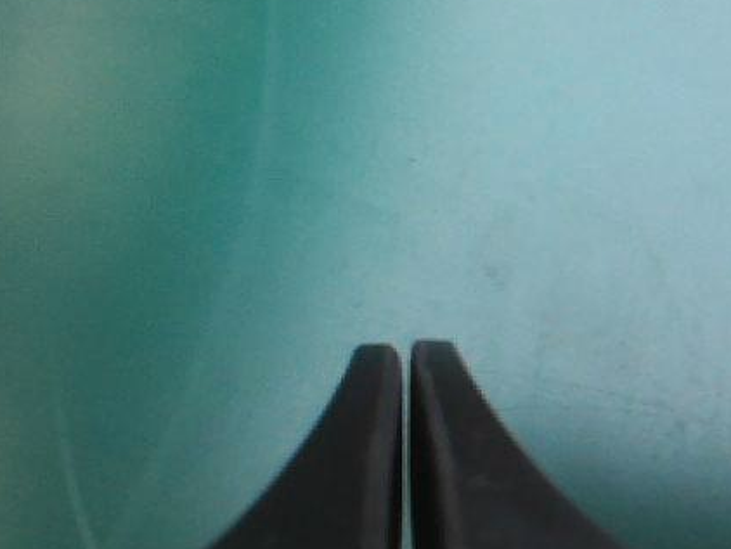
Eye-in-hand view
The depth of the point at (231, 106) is 16.7in.
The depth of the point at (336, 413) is 3.8in.
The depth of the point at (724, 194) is 18.3in.
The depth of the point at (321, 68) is 17.4in.
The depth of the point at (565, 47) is 18.7in.
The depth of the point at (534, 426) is 15.9in.
